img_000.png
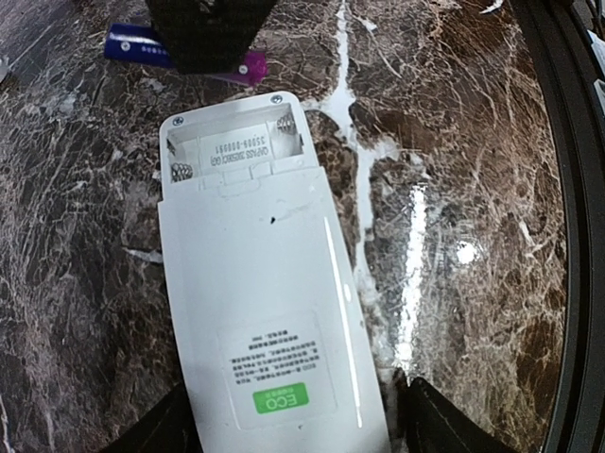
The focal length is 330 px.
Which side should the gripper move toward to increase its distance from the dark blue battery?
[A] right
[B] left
A
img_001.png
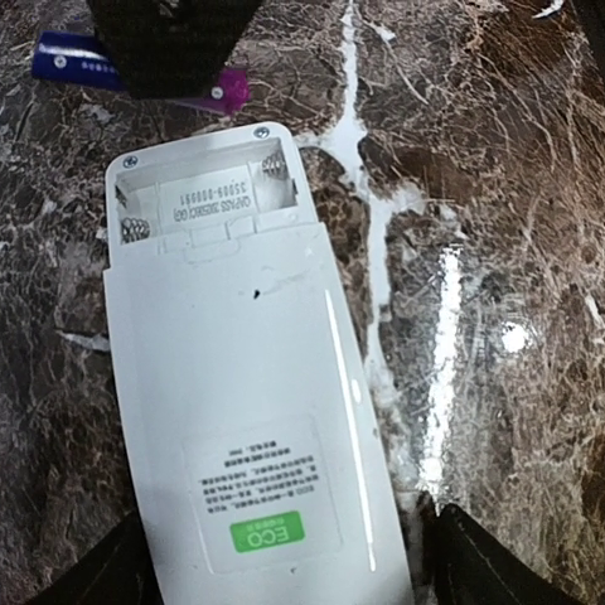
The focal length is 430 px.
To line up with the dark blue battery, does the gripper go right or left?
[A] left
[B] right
A
